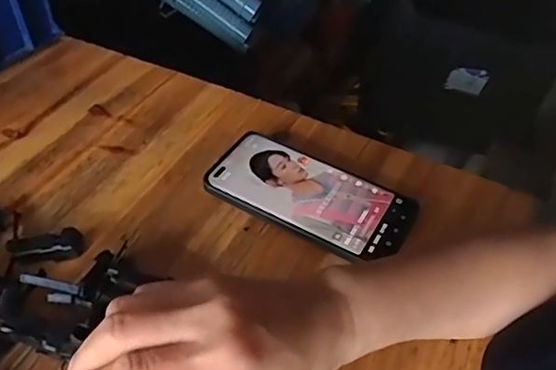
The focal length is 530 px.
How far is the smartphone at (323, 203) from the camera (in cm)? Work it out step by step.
Edges: (219, 159), (406, 239)
Real span parallel to the image plane ≈ 16.6 cm
Apparent span = sqrt((406 - 219)^2 + (239 - 159)^2) = 203 px
Distance = focal length * real span / apparent span = 530 * 16.6 / 203 = 43.3 cm
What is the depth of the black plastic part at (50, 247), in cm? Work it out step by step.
Edges: (10, 255), (84, 240)
Real span parallel to the image plane ≈ 5.5 cm
Apparent span = sqrt((84 - 10)^2 + (255 - 240)^2) = 76 px
Distance = focal length * real span / apparent span = 530 * 5.5 / 76 = 38.4 cm
